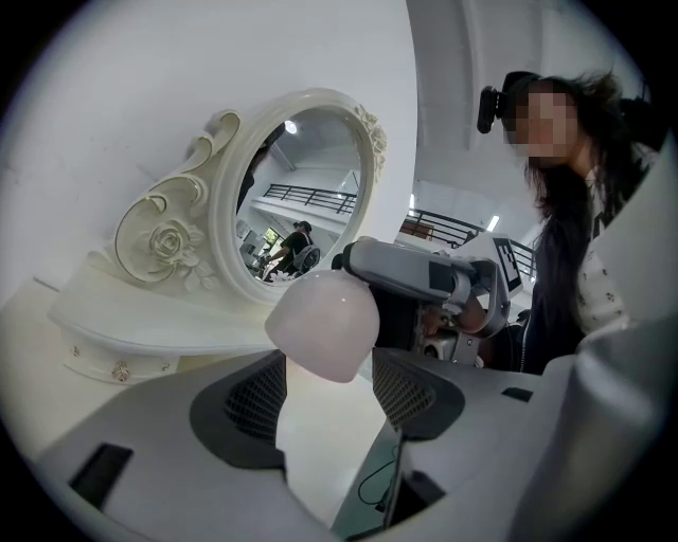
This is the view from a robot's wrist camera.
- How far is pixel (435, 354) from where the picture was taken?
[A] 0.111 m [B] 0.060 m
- A
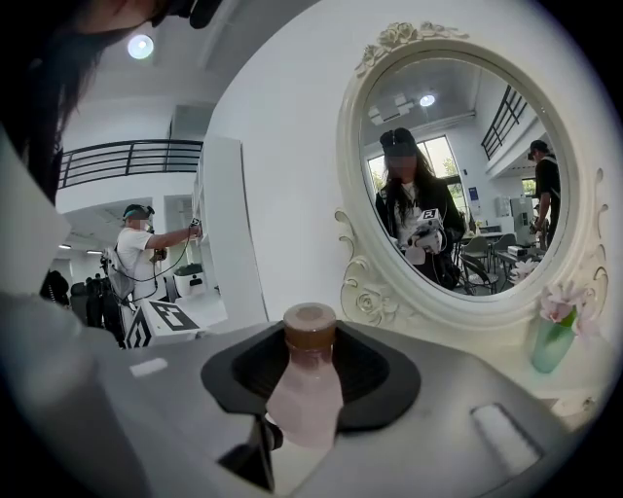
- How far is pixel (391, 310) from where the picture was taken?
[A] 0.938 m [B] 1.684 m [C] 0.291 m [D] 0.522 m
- C
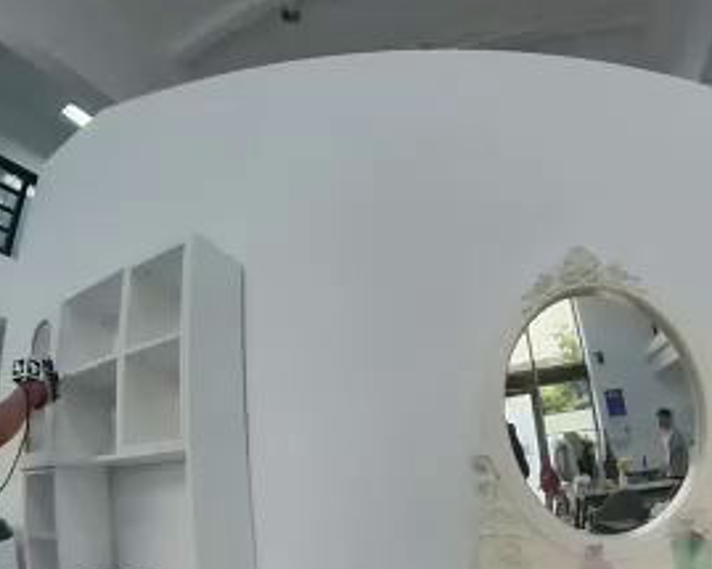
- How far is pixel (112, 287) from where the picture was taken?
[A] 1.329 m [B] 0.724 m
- A
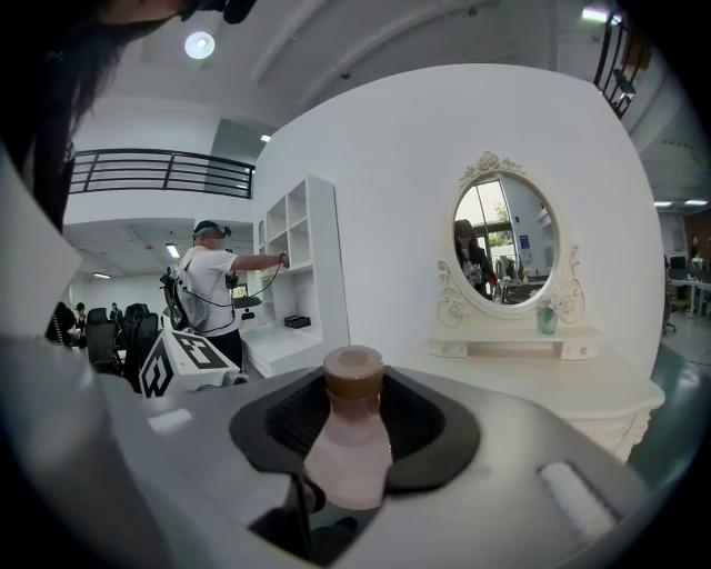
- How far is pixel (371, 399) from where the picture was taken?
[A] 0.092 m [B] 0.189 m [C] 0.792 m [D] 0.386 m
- A
